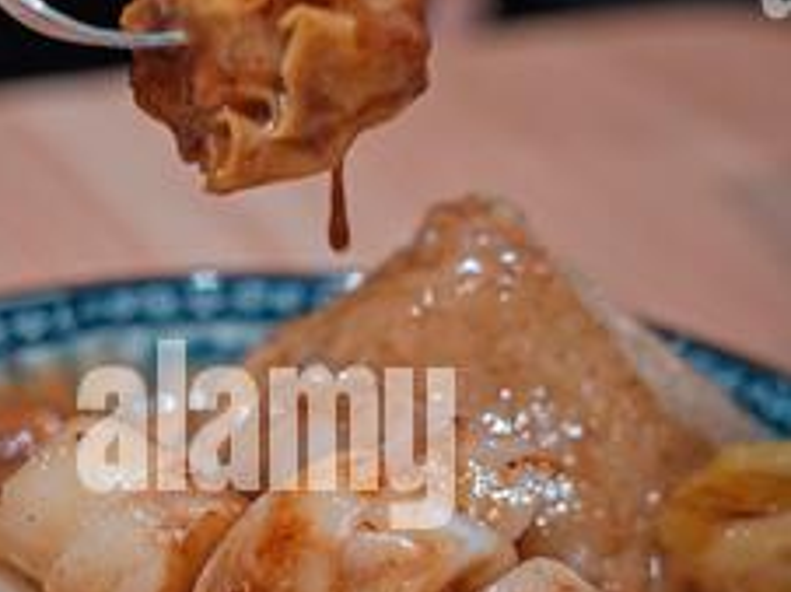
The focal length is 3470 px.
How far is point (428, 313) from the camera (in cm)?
61.4
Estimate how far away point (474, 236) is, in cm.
62.2
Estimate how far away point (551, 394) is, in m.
0.605
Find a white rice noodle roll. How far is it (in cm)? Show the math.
Pixel: (344, 576)
Edge pixels: (201, 576), (502, 572)
Size in the image = √((502 − 201)² + (576 − 572)²) = 301 px
True size ≈ 4.8 cm
Depth = focal length × true size / size in the image = 3470 × 4.8 / 301 = 55.3 cm
